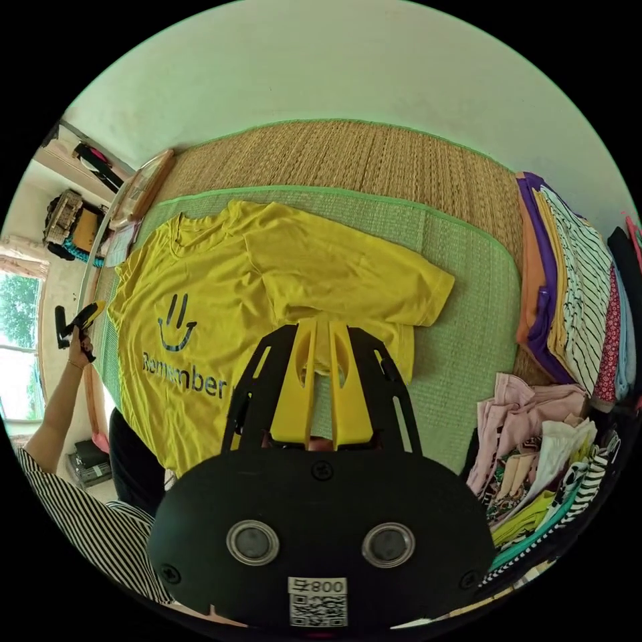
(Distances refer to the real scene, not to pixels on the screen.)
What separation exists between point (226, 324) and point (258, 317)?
0.074m

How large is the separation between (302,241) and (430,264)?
220mm

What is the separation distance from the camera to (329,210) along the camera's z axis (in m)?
0.312

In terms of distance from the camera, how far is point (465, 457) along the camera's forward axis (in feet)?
0.739

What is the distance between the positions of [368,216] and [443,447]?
0.424 meters

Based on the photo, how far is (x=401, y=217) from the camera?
282 mm

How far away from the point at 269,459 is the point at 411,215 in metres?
0.374

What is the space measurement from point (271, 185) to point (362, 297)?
325 millimetres

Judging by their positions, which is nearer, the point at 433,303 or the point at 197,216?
the point at 433,303

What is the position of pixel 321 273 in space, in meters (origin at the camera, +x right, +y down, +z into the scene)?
(-0.003, -0.087, 0.300)

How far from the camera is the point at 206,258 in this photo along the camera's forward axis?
13.89 inches

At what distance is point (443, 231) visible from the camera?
270mm

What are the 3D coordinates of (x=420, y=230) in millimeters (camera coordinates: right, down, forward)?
(168, -164, 273)

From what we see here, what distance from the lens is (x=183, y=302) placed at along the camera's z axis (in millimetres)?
359

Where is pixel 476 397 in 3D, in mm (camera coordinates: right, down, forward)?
(255, 119, 236)

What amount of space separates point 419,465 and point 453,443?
12.27 inches

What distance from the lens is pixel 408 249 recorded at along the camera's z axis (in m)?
0.273

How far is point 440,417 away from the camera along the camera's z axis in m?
0.247

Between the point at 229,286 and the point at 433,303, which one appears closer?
the point at 433,303

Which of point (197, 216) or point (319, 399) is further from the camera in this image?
point (197, 216)

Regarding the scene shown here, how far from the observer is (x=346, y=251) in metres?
0.296
